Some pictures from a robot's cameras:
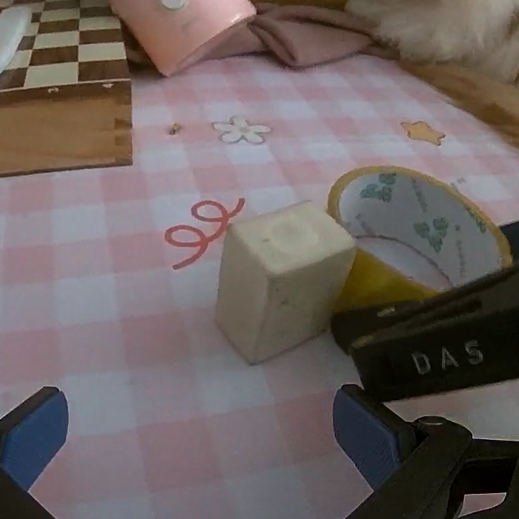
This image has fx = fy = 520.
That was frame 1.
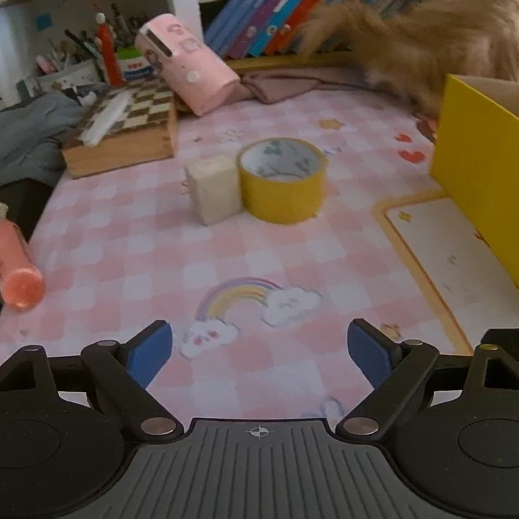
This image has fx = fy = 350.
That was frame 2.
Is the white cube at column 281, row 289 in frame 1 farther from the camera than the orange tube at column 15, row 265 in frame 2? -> No
